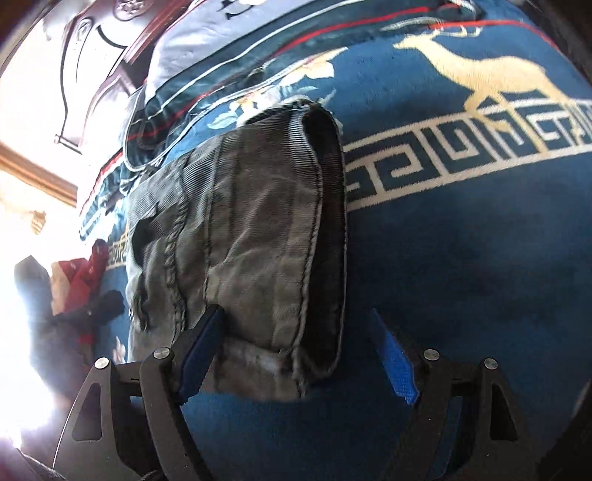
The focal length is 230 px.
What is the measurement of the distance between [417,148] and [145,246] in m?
0.223

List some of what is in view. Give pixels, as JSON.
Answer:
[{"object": "red garment", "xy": [83, 273]}]

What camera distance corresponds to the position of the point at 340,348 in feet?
0.379

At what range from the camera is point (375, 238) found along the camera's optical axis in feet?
0.458

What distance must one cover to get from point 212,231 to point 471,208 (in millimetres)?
162

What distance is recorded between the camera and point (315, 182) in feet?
0.420

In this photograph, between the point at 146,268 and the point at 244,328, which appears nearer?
the point at 244,328

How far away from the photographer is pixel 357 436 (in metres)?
0.099

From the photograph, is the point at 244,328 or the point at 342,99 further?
the point at 342,99

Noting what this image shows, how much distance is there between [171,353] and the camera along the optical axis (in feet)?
0.228

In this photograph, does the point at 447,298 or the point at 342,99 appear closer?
the point at 447,298

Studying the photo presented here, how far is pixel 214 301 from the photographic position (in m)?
0.117

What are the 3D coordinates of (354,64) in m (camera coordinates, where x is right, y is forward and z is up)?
(0.071, 0.197, 0.214)

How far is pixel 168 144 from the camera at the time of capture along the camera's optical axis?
1.225 feet

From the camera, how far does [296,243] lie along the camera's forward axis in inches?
4.52

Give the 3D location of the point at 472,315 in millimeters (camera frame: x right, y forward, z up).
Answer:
(99, 94, -38)

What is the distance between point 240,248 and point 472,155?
0.169m

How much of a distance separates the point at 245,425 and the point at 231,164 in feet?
0.625
